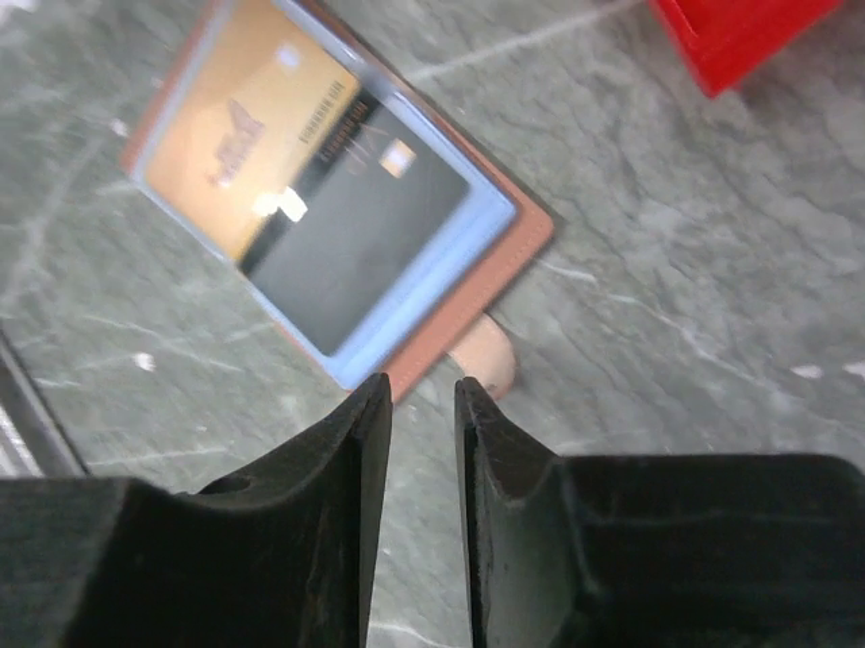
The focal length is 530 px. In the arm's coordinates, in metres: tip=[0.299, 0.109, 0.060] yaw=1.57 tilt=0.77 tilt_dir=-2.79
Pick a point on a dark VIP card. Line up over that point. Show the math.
Dark VIP card: at (376, 192)
Spot straight below the gripper: (478, 343)
Gap right in the image ~ -0.036 m
Gap up in the image ~ 0.055 m
Image right, in the arm's axes = (cos(yaw), sin(yaw)) = (cos(1.57), sin(1.57)) = (0.001, 1.000)
Image up, in the arm's axes = (-sin(yaw), cos(yaw)) = (-1.000, 0.001)
Move = gap right * image right + gap up * image up = -0.036 * (0.001, 1.000) + 0.055 * (-1.000, 0.001) = (-0.055, -0.036) m
Target = tip + move = (0.299, 0.109) + (-0.055, -0.036) = (0.244, 0.073) m
Distance to move = sqrt((-0.055)**2 + (-0.036)**2) = 0.066 m
Lined up before moving (within 0.02 m)? 0.066 >= 0.02, so no
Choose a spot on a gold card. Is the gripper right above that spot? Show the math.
Gold card: at (268, 93)
Spot straight below the gripper: (478, 343)
Gap right in the image ~ -0.077 m
Gap up in the image ~ 0.091 m
Image right, in the arm's axes = (cos(yaw), sin(yaw)) = (cos(1.57), sin(1.57)) = (0.001, 1.000)
Image up, in the arm's axes = (-sin(yaw), cos(yaw)) = (-1.000, 0.001)
Move = gap right * image right + gap up * image up = -0.077 * (0.001, 1.000) + 0.091 * (-1.000, 0.001) = (-0.091, -0.077) m
Target = tip + move = (0.299, 0.109) + (-0.091, -0.077) = (0.208, 0.032) m
Distance to move = sqrt((-0.091)**2 + (-0.077)**2) = 0.119 m
Lined up (within 0.02 m)? 0.119 >= 0.02, so no
